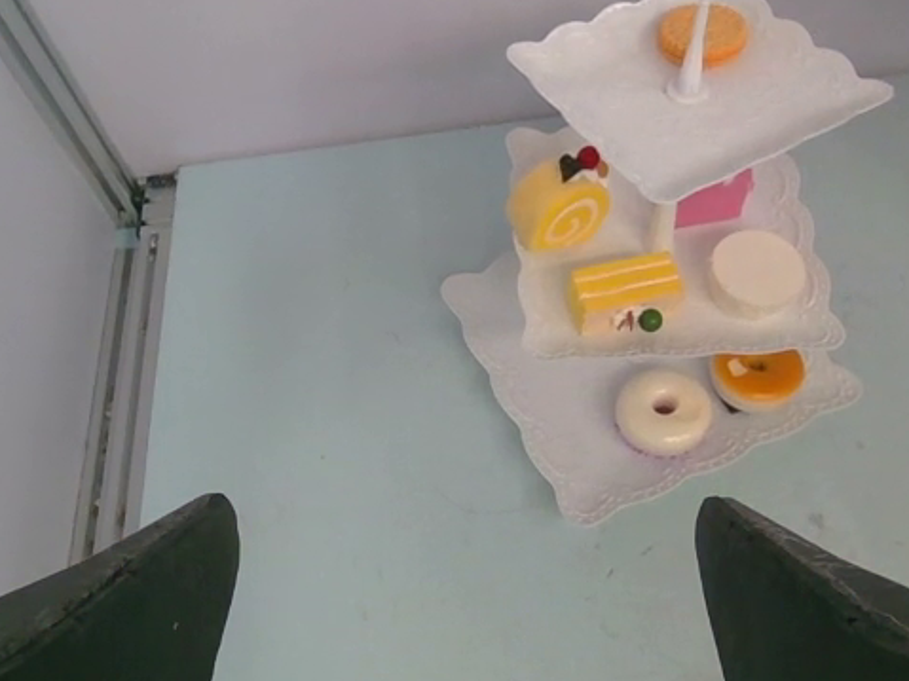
**With x increasing rightward, is the step dx from the image centre to the orange round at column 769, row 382 positive?
A. yes
B. no**
A.

**If the camera were pointing due north, would the yellow roll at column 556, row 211 be west or east of the orange round?
A. west
B. east**
A.

**If this picture were projected onto a screen, which side would the white doughnut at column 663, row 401 be on for the audience in front: left or right?
A. right
B. left**
A.

